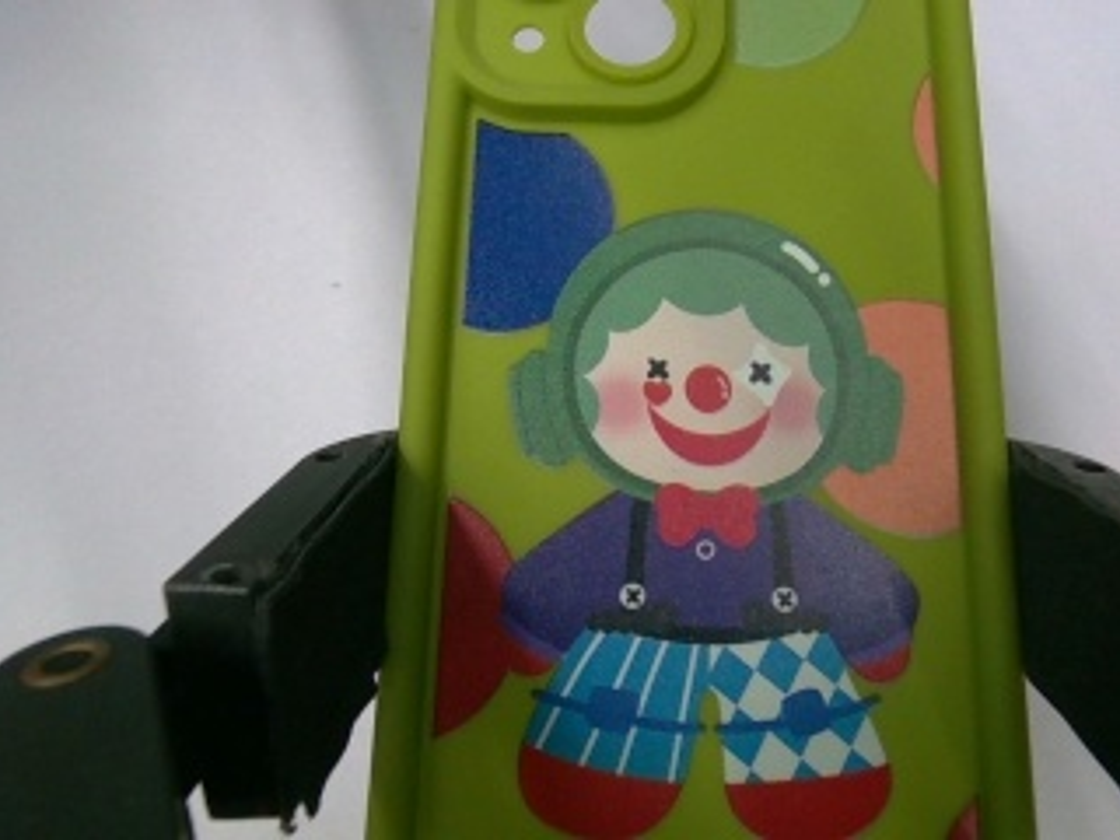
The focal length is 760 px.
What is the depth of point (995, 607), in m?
0.08
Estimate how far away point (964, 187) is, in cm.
8.9
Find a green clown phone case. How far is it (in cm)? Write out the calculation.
Pixel: (705, 610)
Edge pixels: (404, 420), (999, 420)
Size in pixels = 999 − 404 = 595 px
Actual size ≈ 6.5 cm
Depth = focal length × actual size ÷ size in pixels = 760 × 6.5 ÷ 595 = 8.3 cm
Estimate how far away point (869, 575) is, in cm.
8.0
